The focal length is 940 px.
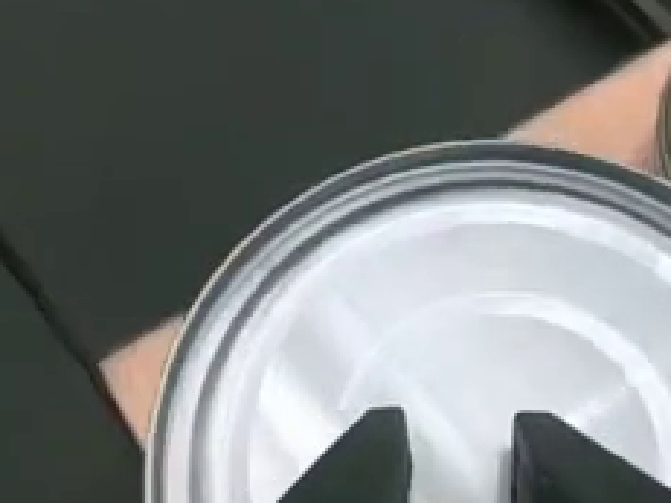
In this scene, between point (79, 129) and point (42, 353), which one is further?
point (79, 129)

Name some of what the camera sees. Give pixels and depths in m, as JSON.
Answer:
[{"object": "silver-topped tin", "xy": [463, 347], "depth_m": 0.114}]

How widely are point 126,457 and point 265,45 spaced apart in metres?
0.145

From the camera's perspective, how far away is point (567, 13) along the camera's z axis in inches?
12.69

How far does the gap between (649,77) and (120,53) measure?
17.0cm

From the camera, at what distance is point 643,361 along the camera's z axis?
0.372 ft

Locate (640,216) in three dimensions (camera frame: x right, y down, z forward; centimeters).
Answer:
(3.9, -0.4, 12.0)

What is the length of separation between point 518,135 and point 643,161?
0.032 metres

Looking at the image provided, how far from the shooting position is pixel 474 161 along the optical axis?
0.408ft

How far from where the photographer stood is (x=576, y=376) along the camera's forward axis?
0.368ft

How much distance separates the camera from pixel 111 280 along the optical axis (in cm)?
27.8

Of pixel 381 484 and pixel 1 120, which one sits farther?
pixel 1 120

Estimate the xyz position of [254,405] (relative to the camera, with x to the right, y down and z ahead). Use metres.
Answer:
(-0.010, 0.018, 0.112)

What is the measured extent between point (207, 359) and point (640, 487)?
5.4 centimetres

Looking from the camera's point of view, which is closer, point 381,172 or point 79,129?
point 381,172

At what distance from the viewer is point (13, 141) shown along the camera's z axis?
30.2 centimetres

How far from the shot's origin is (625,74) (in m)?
0.254

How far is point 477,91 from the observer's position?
1.007 ft
